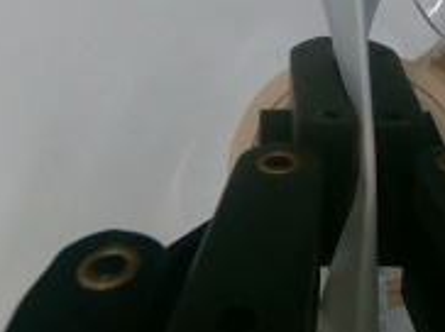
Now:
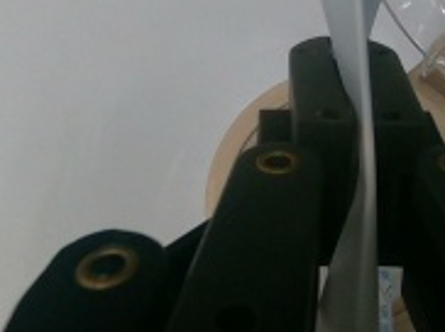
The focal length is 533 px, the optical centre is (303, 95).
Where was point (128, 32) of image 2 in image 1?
[149, 26]
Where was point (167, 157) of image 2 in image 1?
[180, 146]
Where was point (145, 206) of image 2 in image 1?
[157, 192]
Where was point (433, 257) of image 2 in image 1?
on the gripper
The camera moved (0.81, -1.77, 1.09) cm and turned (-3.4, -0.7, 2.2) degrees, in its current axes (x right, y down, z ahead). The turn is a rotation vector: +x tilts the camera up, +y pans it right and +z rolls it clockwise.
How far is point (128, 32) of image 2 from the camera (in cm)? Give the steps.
Same point in image 1: (149, 26)
Lens distortion: small
With the camera's turn undone = (149, 26) rotated by (3.4, 0.7, -2.2) degrees = (152, 0)
Disparity in y = 0 - 32 = -32 px
Pixels from centre = 0 - 95 = -95 px
Depth = (focal length · move down - pixels from centre · move ahead) / disparity = (533 · (-1.77) - (-95) · 1.09) / (-32) = (-943.41 - (-103.55)) / (-32) = -839.86 / (-32) = 26.2 cm
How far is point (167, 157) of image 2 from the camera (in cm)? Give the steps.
Same point in image 1: (180, 146)
Lens distortion: small
With the camera's turn undone = (180, 146) rotated by (3.4, 0.7, -2.2) degrees = (189, 119)
Disparity in y = 119 - 157 = -38 px
Pixels from centre = 119 - 95 = 24 px
Depth = (focal length · move down - pixels from centre · move ahead) / disparity = (533 · (-1.77) - 24 · 1.09) / (-38) = (-943.41 - 26.16) / (-38) = -969.57 / (-38) = 25.5 cm
